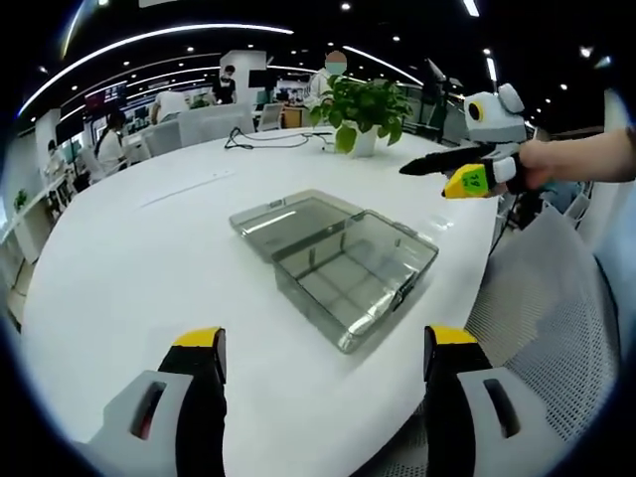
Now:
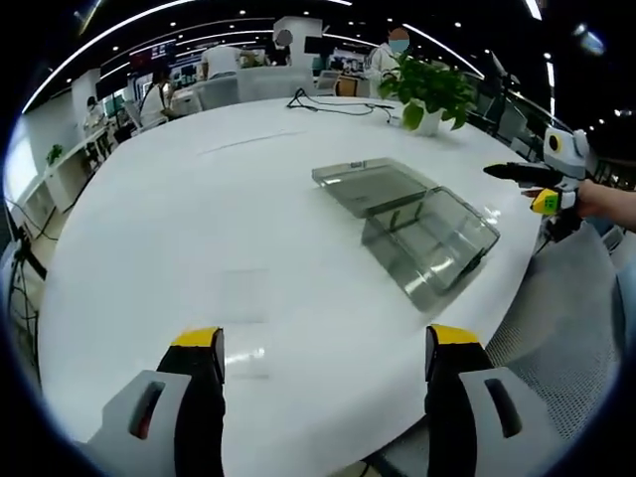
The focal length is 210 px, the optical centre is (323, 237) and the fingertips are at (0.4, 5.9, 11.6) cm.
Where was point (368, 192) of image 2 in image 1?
[282, 232]
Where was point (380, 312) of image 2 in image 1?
[300, 363]
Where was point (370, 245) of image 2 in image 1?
[285, 292]
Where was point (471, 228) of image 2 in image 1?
[405, 249]
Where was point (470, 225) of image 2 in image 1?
[403, 246]
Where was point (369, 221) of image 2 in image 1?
[277, 266]
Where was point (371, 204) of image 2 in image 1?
[280, 246]
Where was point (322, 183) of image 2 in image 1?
[239, 230]
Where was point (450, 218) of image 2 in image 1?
[380, 242]
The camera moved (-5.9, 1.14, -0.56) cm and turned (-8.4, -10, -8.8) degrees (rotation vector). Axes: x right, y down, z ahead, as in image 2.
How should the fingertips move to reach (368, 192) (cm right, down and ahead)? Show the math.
Match in image 1: (282, 232)
Lens distortion: small
With the camera's turn undone = (282, 232) rotated by (8.4, 10, 8.8) degrees = (322, 198)
Shift in x = 322 - 368 = -46 px
Pixels from centre = 322 - 323 = -1 px
Depth = (focal length · move right - pixels from centre · move ahead) / shift = (210 · (-5.9) - (-1) · (-0.56)) / (-46) = (-1239 - 0.56) / (-46) = -1239.56 / (-46) = 26.9 cm
Right of the camera ≈ 6.0 cm
Down from the camera ≈ -6.0 cm
Offset = (right, down, depth) - fingertips = (6.0, -6.0, 26.9) - (0.4, 5.9, 11.6) = (5.6, -11.9, 15.3) cm
Between the fingers? no
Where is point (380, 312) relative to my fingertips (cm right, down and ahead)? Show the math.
Match in image 1: (300, 363)
Lens distortion: too large to triangulate
Depth by eye ≈ 18.2 cm
Right of the camera ≈ 5.3 cm
Down from the camera ≈ 7.0 cm
Offset = (right, down, depth) - fingertips = (5.3, 7.0, 18.2) - (0.4, 5.9, 11.6) = (4.9, 1.1, 6.6) cm
Between the fingers? no
